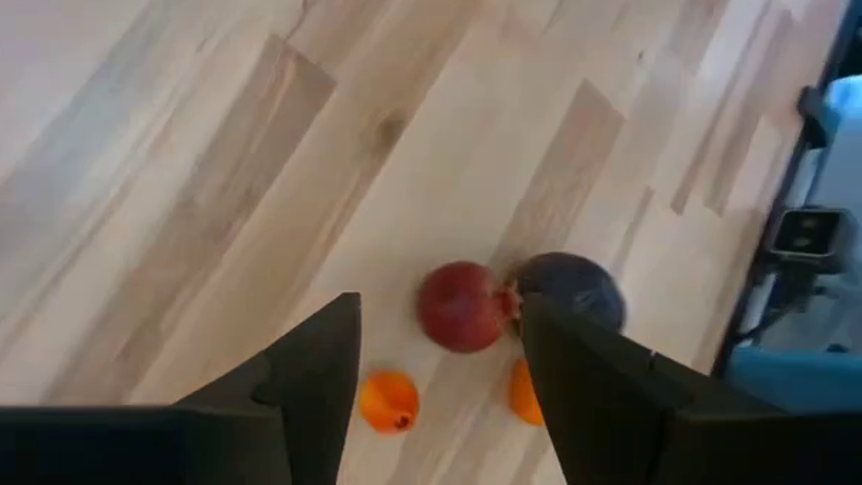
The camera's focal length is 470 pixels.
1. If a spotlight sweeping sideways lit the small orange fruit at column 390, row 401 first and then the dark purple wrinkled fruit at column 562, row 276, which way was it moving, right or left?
right
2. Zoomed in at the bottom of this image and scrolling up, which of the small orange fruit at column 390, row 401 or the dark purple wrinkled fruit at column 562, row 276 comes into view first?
the small orange fruit
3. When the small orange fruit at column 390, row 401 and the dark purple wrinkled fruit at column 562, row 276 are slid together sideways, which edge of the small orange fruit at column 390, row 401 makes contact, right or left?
right
